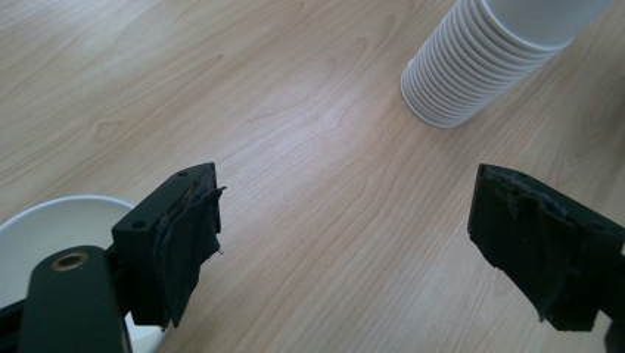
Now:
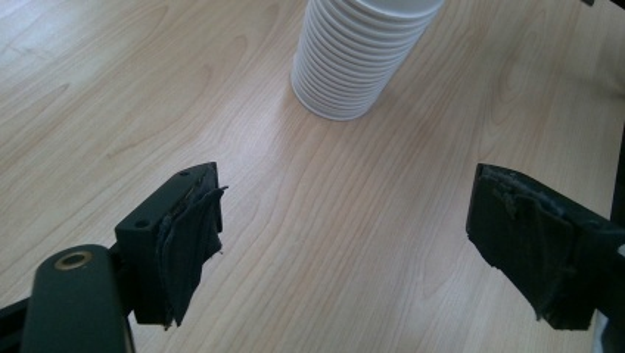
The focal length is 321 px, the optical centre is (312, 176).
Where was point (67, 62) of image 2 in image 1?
[222, 36]
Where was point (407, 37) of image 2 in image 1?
[529, 64]
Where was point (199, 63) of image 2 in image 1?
[326, 56]
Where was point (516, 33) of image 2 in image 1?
[605, 75]
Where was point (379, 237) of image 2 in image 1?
[462, 234]
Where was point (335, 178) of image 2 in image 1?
[429, 176]
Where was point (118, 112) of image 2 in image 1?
[259, 85]
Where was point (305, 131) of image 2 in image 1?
[408, 130]
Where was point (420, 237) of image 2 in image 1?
hidden
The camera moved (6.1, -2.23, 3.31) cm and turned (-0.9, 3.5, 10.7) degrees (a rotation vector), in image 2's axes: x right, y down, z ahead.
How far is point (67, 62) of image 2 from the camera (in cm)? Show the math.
Match in image 1: (222, 36)
Lens distortion: small
Corrected for the turn = (222, 36) rotated by (0.9, -3.5, -10.7) degrees = (174, 48)
Parallax in x = 174 - 67 = 107 px
Pixels from centre = 174 - 312 = -138 px
Depth = (focal length × move right - pixels from centre × move ahead) / parallax = (321 × 6.1 - (-138) × 3.31) / 107 = (1958.1 - (-456.78)) / 107 = 2414.88 / 107 = 22.6 cm
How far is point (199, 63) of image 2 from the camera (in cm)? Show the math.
Match in image 1: (326, 56)
Lens distortion: small
Corrected for the turn = (326, 56) rotated by (0.9, -3.5, -10.7) degrees = (283, 51)
Parallax in x = 283 - 199 = 84 px
Pixels from centre = 283 - 312 = -29 px
Depth = (focal length × move right - pixels from centre × move ahead) / parallax = (321 × 6.1 - (-29) × 3.31) / 84 = (1958.1 - (-95.99)) / 84 = 2054.09 / 84 = 24.5 cm
